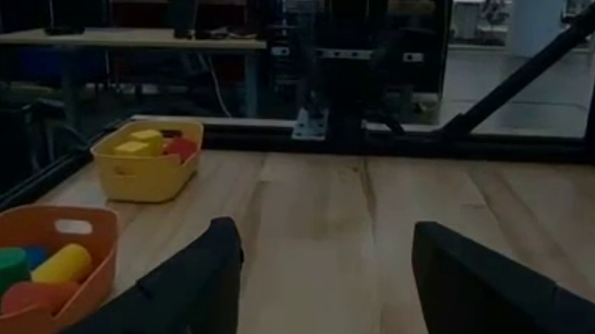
Prompt: Give me the range from the camera to pixel <5, 223>. Give it in centimeters. Tell me briefly.
Response: 41.4 centimeters.

Prompt: Pixel <5, 223> from pixel <222, 82>, distance in centimeters? Tell me briefly.
Response: Roughly 314.9 centimeters in a straight line.

Prompt: Need depth of pixel <222, 82> from the camera. Give it in centimeters. Answer in a sentence.
Response: It's about 348.6 centimeters away.

Prompt: closer to camera: pixel <76, 159> or pixel <184, 229>? Answer in a sentence.
Response: Pixel <184, 229> is nearer.

Prompt: Is pixel <251, 68> more in the foreground than pixel <36, 187>? Return a boolean.
Response: False

Prompt: Tell me how far into the scene pixel <253, 105> sits, measured from the camera. Give it in centimeters. Answer in a sentence.
Response: It's roughly 325.0 centimeters from the lens.

Prompt: Now find how far pixel <36, 187> is from pixel <251, 68>. Give it in centimeters. Answer in a sentence.
Response: They're about 268.3 centimeters apart.

